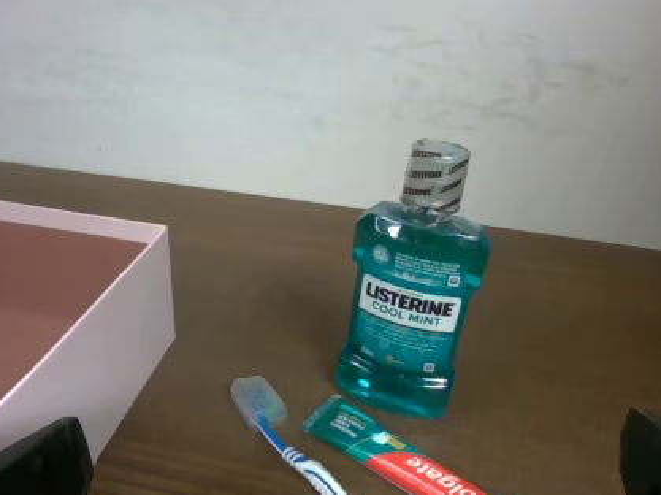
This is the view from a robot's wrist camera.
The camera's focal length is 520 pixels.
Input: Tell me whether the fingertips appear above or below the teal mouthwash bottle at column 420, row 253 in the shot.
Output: Below.
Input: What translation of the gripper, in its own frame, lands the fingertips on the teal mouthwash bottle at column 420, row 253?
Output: Right: 45 mm / down: 43 mm / forward: 183 mm.
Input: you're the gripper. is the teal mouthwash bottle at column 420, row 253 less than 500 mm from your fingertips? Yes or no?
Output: Yes.
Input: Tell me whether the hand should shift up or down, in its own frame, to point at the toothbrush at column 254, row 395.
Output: Down.
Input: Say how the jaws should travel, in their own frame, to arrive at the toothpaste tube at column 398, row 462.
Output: Right: 33 mm / down: 148 mm / forward: 138 mm.
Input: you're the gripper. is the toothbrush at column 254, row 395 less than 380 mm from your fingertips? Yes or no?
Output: Yes.
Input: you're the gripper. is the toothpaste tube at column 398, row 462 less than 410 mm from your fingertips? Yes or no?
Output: Yes.
